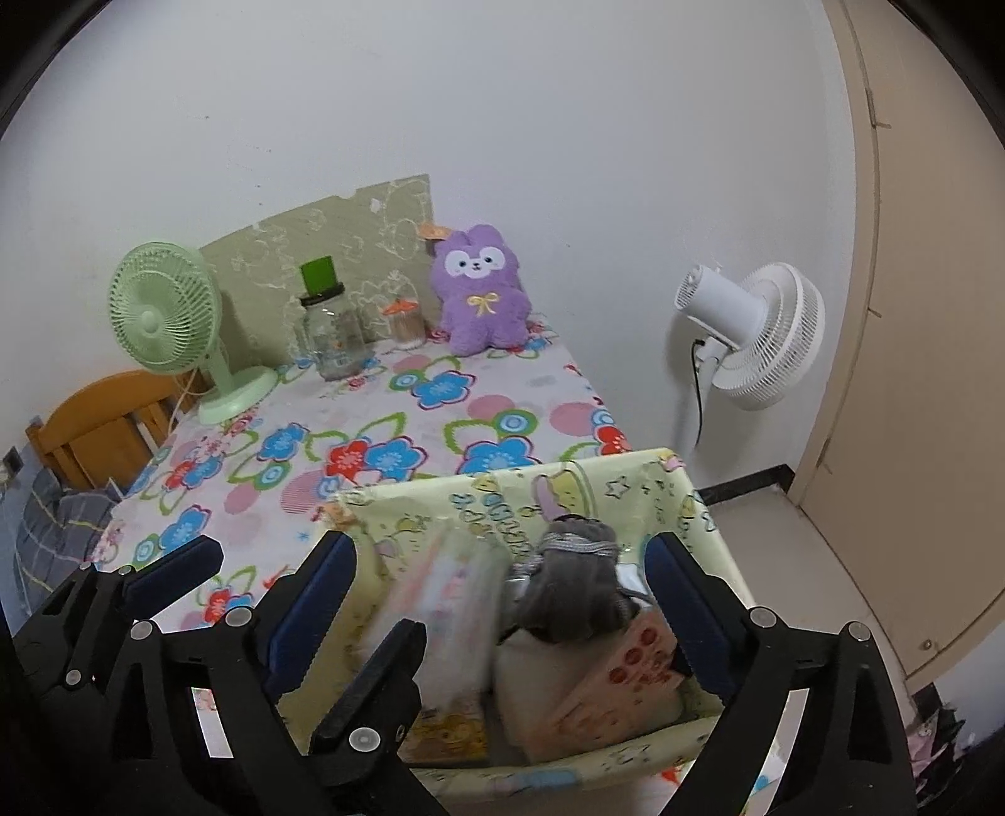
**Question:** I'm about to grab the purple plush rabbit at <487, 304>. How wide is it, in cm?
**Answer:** I'd say 12 centimetres.

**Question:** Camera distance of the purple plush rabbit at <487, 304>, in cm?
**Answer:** It's about 54 centimetres away.

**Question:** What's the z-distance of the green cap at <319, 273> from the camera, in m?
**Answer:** Estimated at 0.48 metres.

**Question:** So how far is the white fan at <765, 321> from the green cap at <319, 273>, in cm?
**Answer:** I get 71 centimetres.

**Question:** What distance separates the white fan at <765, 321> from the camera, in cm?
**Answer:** I'd say 52 centimetres.

